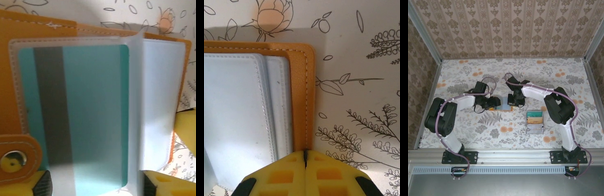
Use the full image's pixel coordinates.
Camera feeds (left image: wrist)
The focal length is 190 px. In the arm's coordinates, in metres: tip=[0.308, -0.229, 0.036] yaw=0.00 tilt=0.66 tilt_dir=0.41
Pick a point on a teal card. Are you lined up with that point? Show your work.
Teal card: at (94, 115)
Spot straight below the gripper: (81, 168)
Offset right in the picture ≈ 0.009 m
Offset up in the picture ≈ 0.030 m
Picture right, in the arm's axes = (cos(yaw), sin(yaw)) = (cos(0.00), sin(0.00)) = (1.000, 0.000)
Picture up, in the arm's axes = (-sin(yaw), cos(yaw)) = (0.000, 1.000)
Move = offset right * picture right + offset up * picture up = 0.009 * (1.000, 0.000) + 0.030 * (0.000, 1.000) = (0.009, 0.030) m
New position = tip + move = (0.308, -0.229) + (0.009, 0.030) = (0.317, -0.199) m
Length of the move = sqrt(0.009^2 + 0.030^2) = 0.031 m
Lined up (within 0.02 m)? 0.031 >= 0.02, so no
